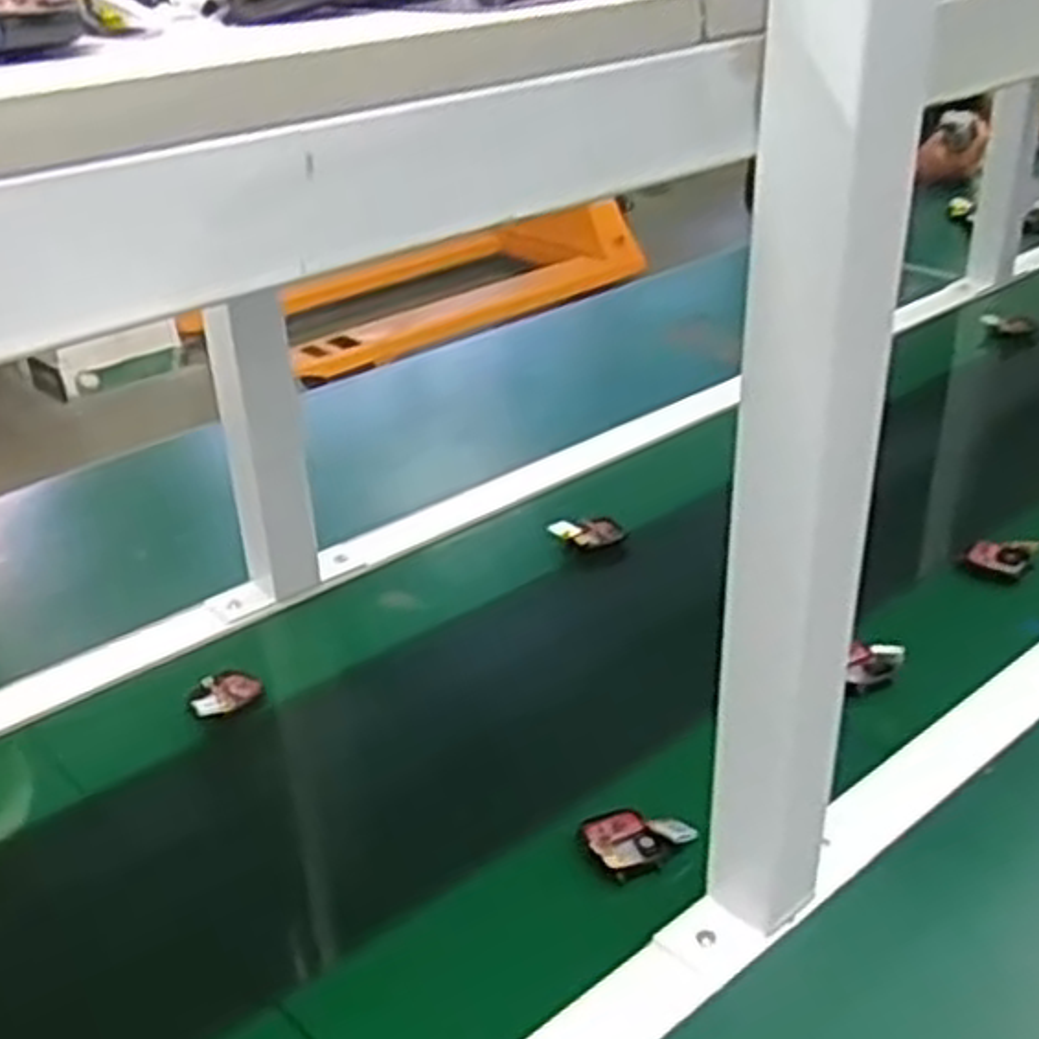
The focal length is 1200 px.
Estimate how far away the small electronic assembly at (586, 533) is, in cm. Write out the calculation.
Opposite edges: (549, 535), (625, 531)
Real size: about 5.9 cm
Apparent size = sqrt((625 - 549)^2 + (535 - 531)^2) = 76 px
Distance from the camera = focal length * real size / apparent size = 1200 * 5.9 / 76 = 93.2 cm
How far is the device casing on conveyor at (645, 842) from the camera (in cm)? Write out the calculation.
Opposite edges: (593, 864), (694, 827)
Real size: about 5.8 cm
Apparent size = sqrt((694 - 593)^2 + (864 - 827)^2) = 108 px
Distance from the camera = focal length * real size / apparent size = 1200 * 5.8 / 108 = 64.4 cm
